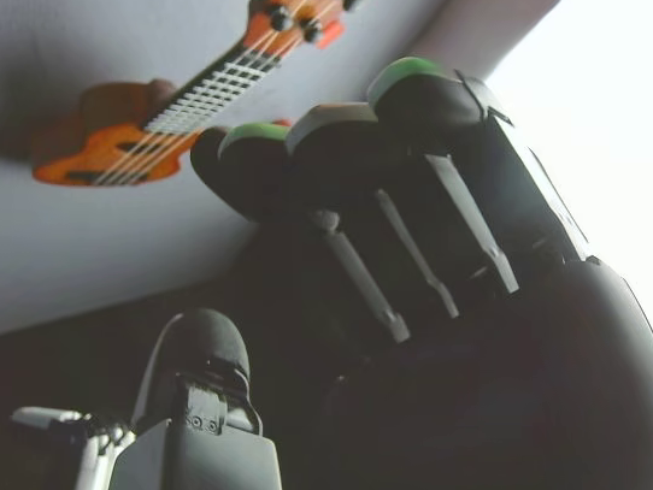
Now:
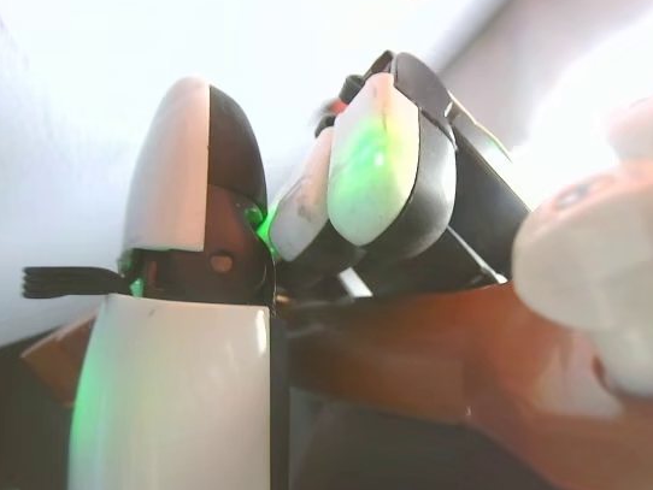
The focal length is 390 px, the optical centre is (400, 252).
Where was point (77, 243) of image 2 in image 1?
[47, 239]
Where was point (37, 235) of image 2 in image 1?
[16, 226]
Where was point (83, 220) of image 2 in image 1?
[56, 216]
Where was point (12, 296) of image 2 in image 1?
out of view
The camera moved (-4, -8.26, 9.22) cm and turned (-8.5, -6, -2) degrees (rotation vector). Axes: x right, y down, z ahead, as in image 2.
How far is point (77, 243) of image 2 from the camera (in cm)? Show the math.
Same point in image 1: (47, 239)
Lens distortion: small
With the camera's turn undone = (47, 239) rotated by (8.5, 6, 2) degrees = (111, 173)
Parallax in y = 173 − 243 = -70 px
Pixels from centre = 173 − 252 = -79 px
Depth = (focal length × move down − pixels from centre × move ahead) ÷ parallax = (390 × (-8.26) − (-79) × 9.22) ÷ (-70) = (-3221.4 − (-728.38)) ÷ (-70) = -2493.02 ÷ (-70) = 35.6 cm
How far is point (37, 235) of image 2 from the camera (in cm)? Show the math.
Same point in image 1: (16, 226)
Lens distortion: too large to triangulate
Depth ≈ 31.2 cm
